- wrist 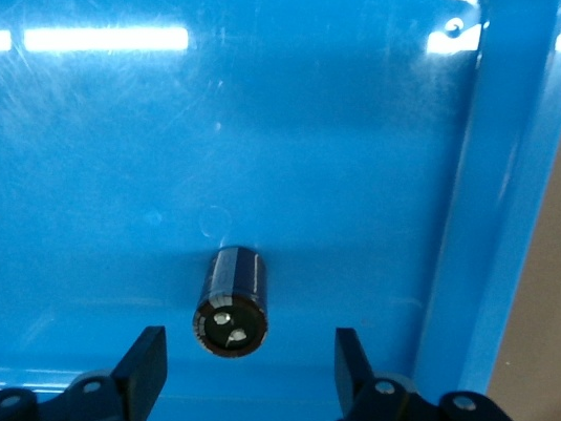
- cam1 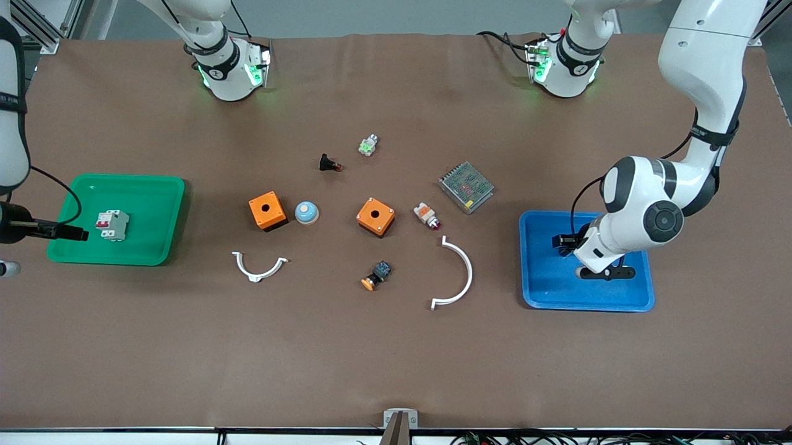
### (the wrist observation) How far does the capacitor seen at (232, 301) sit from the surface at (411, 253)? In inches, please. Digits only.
3.9

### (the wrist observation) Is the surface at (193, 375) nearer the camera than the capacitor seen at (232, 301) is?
No

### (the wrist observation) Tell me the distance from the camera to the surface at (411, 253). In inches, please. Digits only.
8.1

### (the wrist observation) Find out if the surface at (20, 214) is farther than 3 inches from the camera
Yes

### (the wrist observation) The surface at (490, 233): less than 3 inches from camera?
No

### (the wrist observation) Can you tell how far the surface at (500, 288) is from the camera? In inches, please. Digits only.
7.2

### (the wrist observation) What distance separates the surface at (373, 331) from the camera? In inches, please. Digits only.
8.7

